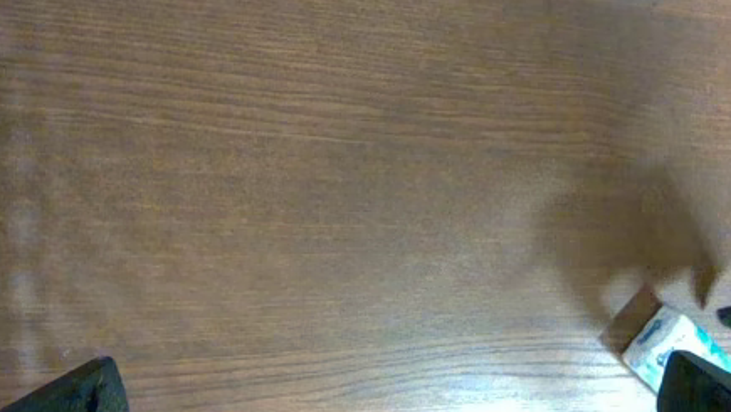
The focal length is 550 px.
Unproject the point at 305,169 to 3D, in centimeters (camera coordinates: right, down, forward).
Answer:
(-3.7, -2.3, 34.2)

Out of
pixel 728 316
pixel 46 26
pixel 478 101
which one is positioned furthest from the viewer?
pixel 728 316

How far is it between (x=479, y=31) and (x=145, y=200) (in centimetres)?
23.3

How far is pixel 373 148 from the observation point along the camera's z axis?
0.35 m

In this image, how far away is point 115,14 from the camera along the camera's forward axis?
312mm

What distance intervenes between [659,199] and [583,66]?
0.12 meters

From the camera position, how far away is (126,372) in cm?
33.9

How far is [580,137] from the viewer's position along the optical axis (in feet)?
1.22

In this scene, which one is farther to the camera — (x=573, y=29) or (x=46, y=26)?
(x=573, y=29)

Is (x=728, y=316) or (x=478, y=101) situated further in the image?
(x=728, y=316)

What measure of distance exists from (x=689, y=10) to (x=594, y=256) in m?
0.19

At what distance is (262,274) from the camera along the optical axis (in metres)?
0.35

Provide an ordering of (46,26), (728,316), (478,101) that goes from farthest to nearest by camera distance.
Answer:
(728,316) > (478,101) > (46,26)

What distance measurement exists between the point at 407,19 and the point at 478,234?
5.84 inches

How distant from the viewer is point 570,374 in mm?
395

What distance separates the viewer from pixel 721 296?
412 millimetres

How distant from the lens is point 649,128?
0.38 m

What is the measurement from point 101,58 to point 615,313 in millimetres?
381

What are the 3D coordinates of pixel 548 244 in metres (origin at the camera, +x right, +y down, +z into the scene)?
(0.129, 0.027, 0.378)

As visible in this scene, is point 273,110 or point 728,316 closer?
point 273,110

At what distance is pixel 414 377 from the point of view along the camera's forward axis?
373mm

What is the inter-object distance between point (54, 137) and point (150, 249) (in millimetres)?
82

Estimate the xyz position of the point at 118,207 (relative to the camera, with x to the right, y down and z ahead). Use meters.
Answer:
(-0.143, 0.001, 0.326)
